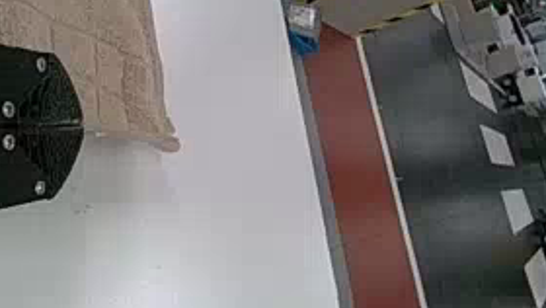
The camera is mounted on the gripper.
Is it the spot at pixel (348, 277) or the spot at pixel (342, 32) that's closer to the camera?
the spot at pixel (348, 277)
Is it the spot at pixel (141, 223) or the spot at pixel (350, 82) that's closer to the camera?
the spot at pixel (141, 223)
Is it the spot at pixel (441, 178) or the spot at pixel (145, 129) that's closer to the camera?
the spot at pixel (145, 129)
How far is the spot at pixel (348, 277) located from the spot at pixel (342, 32)? No need to be exact.
160 centimeters
